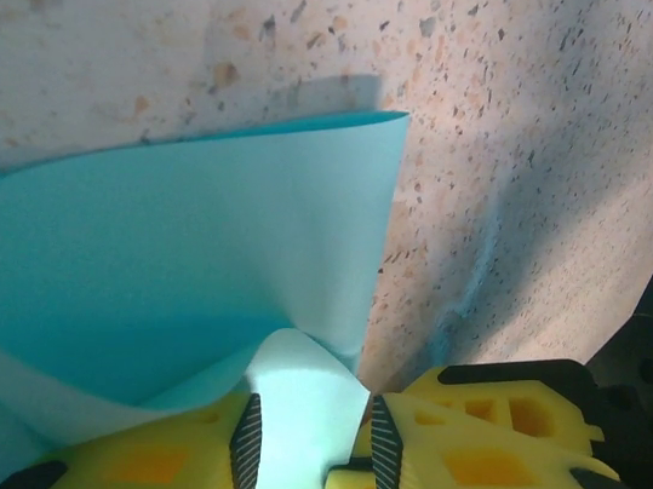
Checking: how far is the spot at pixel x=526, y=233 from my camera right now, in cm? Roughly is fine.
17 centimetres

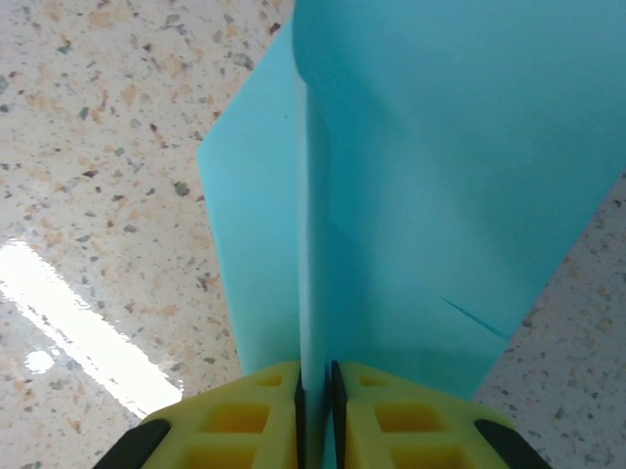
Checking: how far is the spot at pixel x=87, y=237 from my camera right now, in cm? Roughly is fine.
10 centimetres

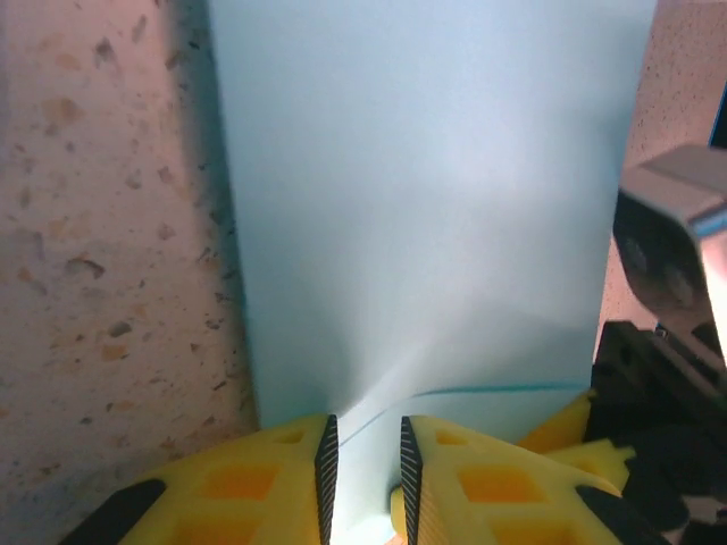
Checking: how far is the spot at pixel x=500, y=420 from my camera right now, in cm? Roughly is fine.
13 centimetres

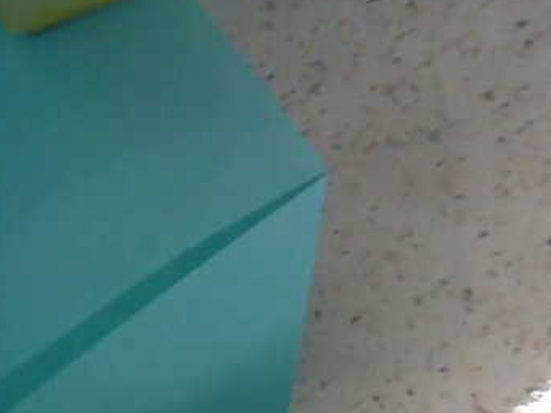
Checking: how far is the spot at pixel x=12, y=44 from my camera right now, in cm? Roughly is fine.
10 centimetres

